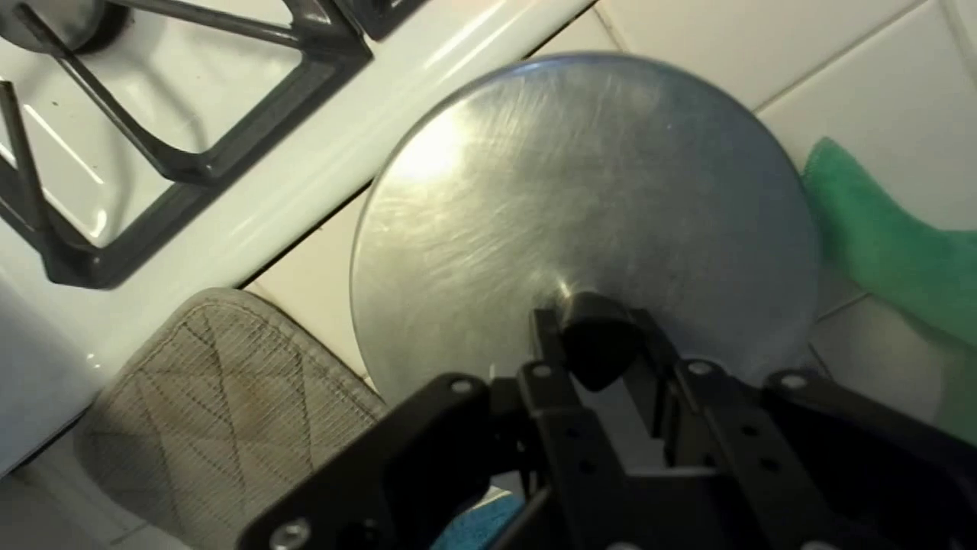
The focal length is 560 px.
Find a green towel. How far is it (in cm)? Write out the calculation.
Position in the image: (910, 262)
Edges: (867, 290), (914, 217)
Apparent span = √((914 − 867)² + (290 − 217)²) = 87 px
Actual span ≈ 3.1 cm
Depth = focal length × actual span / apparent span = 560 × 3.1 / 87 = 20.0 cm
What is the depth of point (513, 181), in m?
0.177
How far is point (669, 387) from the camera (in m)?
0.128
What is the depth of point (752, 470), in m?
0.087
